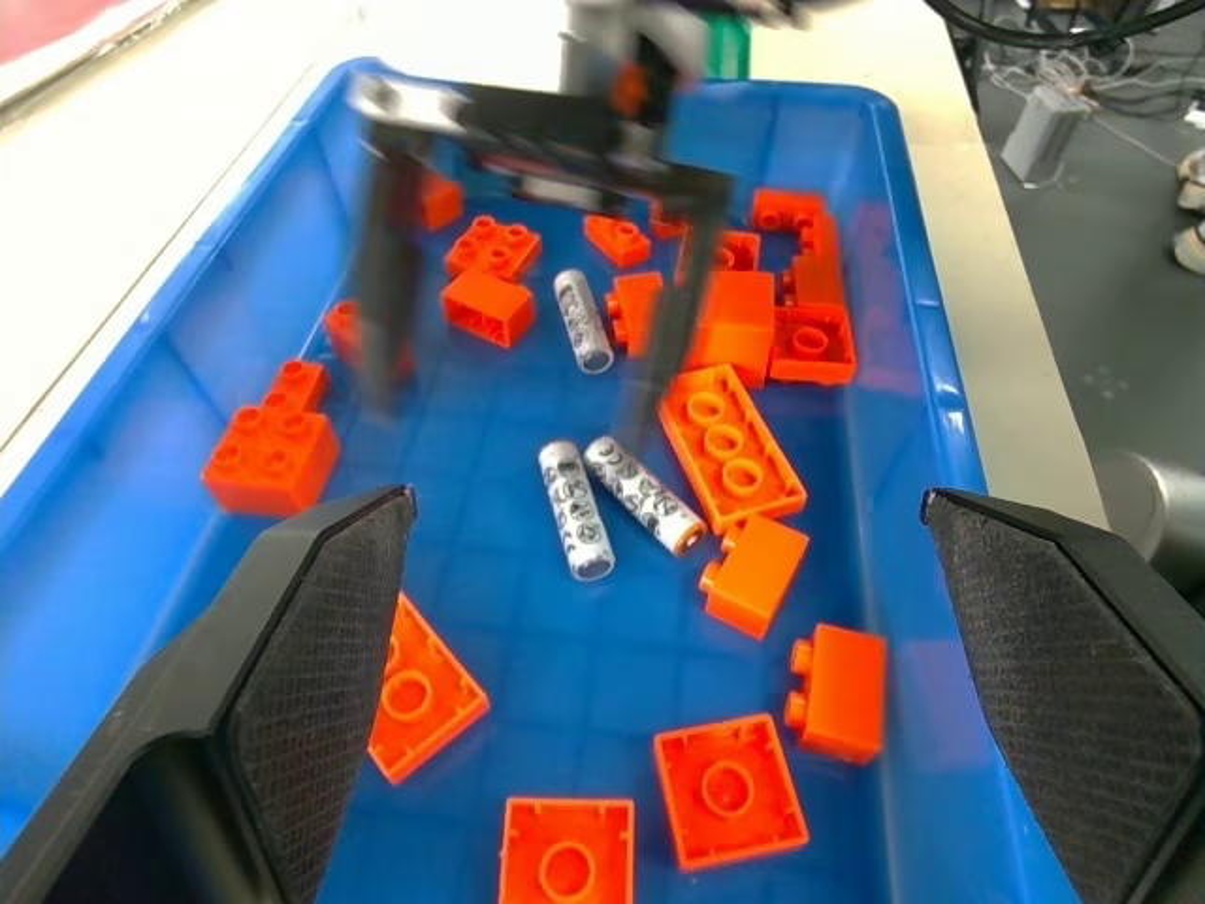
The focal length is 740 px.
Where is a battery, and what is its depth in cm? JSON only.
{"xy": [646, 498], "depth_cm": 21.9}
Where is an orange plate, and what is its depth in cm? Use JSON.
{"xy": [735, 808], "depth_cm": 16.7}
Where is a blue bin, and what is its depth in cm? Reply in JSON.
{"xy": [119, 547], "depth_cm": 19.2}
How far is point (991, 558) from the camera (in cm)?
8.4
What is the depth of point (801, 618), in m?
0.205
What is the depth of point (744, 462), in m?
0.225
